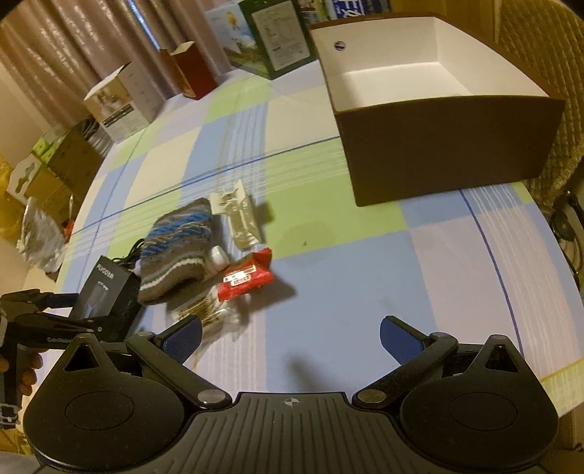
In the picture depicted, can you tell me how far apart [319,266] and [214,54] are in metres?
1.50

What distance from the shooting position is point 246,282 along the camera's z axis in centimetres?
23.0

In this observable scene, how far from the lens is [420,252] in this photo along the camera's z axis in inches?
9.17

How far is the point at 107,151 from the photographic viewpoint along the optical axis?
1283 mm

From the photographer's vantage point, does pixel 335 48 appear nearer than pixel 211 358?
No

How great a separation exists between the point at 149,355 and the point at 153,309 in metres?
0.25

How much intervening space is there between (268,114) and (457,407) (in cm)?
48.3

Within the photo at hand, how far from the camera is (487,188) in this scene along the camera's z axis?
9.40 inches

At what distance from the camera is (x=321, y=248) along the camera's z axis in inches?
10.61

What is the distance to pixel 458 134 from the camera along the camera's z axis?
0.19m

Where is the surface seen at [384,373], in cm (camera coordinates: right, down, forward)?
(7.3, 9.4, 19.1)

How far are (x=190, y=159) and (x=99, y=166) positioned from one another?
3.997ft

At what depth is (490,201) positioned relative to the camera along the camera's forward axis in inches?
9.08

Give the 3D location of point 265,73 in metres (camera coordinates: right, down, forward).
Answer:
(-0.055, -0.392, 0.502)

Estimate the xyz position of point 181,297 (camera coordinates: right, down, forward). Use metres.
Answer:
(-0.110, 0.045, 0.257)

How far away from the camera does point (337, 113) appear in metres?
0.18

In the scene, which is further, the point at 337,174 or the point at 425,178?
the point at 337,174

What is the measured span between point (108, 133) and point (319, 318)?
0.76 meters

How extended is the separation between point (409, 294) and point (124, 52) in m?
1.74

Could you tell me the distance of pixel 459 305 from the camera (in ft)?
0.64

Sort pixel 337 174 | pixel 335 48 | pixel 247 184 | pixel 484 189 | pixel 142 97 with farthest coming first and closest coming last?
pixel 142 97
pixel 335 48
pixel 247 184
pixel 337 174
pixel 484 189

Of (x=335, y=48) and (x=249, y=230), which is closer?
(x=249, y=230)

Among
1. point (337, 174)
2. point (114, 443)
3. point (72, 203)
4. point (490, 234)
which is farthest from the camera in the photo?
point (72, 203)
